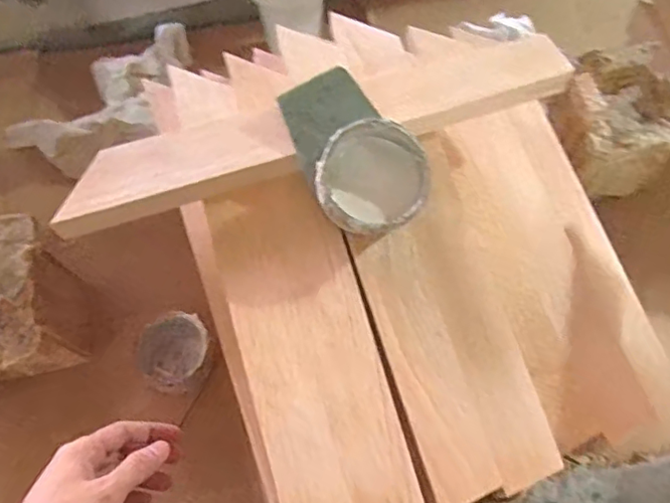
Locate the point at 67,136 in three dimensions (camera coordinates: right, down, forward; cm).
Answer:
(-31.7, -13.7, 70.9)

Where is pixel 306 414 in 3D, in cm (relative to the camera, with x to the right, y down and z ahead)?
(-2.1, 11.7, 42.9)

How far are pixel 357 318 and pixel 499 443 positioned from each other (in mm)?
135

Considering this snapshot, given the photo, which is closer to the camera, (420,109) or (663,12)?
(420,109)

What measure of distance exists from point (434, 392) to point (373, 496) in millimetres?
84

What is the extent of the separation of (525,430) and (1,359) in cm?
46.4

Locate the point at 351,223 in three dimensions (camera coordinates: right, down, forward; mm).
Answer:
(12, -20, 431)

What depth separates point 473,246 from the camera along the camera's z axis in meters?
0.48

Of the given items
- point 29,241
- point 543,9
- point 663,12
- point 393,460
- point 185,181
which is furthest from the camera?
point 543,9

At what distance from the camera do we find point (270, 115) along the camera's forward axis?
48.9 centimetres

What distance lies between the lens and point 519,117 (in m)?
0.59

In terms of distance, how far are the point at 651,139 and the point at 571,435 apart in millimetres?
348

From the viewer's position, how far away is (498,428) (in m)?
0.43

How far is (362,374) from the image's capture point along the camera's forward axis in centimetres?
44.1

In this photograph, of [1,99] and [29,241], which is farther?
[1,99]

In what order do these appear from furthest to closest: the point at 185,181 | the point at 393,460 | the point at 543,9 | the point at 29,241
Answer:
the point at 543,9
the point at 29,241
the point at 185,181
the point at 393,460

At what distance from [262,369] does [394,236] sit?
147 mm

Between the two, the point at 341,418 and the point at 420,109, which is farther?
the point at 420,109

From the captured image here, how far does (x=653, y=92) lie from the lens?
0.66 meters

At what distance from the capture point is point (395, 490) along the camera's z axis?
1.344 feet

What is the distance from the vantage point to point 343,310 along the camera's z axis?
459 millimetres

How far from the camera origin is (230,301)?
1.503ft

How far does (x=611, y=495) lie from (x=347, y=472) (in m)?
1.02
